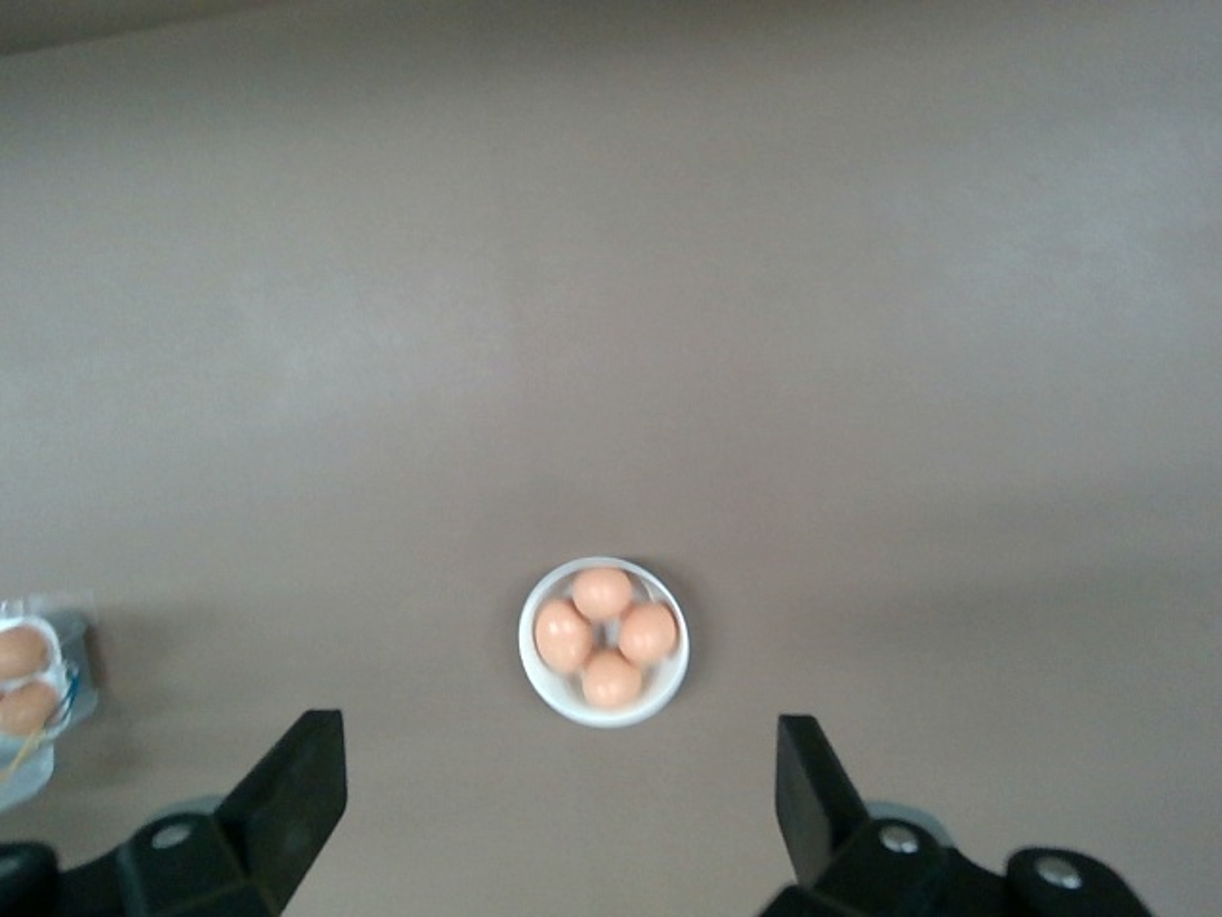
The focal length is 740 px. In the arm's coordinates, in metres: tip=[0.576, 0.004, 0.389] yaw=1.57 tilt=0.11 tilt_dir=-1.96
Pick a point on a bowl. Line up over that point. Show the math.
Bowl: at (558, 688)
Going straight down, the gripper lands at: (648, 502)
Gap right in the picture ≈ -0.064 m
Gap up in the picture ≈ -0.130 m
Picture right, in the arm's axes = (cos(yaw), sin(yaw)) = (cos(1.57), sin(1.57)) = (0.001, 1.000)
Picture up, in the arm's axes = (-sin(yaw), cos(yaw)) = (-1.000, 0.001)
Move = gap right × picture right + gap up × picture up = -0.064 × (0.001, 1.000) + (-0.130) × (-1.000, 0.001) = (0.130, -0.064) m
New position = tip + move = (0.576, 0.004) + (0.130, -0.064) = (0.706, -0.060) m
Length of the move = √(0.130² + (-0.064)²) = 0.145 m
Lined up to begin with (within 0.02 m)? 0.145 ≥ 0.02, so no
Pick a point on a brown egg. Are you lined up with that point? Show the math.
Brown egg: at (613, 682)
Going straight down, the gripper lands at: (648, 502)
Gap right in the picture ≈ -0.023 m
Gap up in the picture ≈ -0.119 m
Picture right, in the arm's axes = (cos(yaw), sin(yaw)) = (cos(1.57), sin(1.57)) = (0.001, 1.000)
Picture up, in the arm's axes = (-sin(yaw), cos(yaw)) = (-1.000, 0.001)
Move = gap right × picture right + gap up × picture up = -0.023 × (0.001, 1.000) + (-0.119) × (-1.000, 0.001) = (0.119, -0.023) m
New position = tip + move = (0.576, 0.004) + (0.119, -0.023) = (0.695, -0.019) m
Length of the move = √(0.119² + (-0.023)²) = 0.121 m
Lined up (within 0.02 m)? 0.121 ≥ 0.02, so no
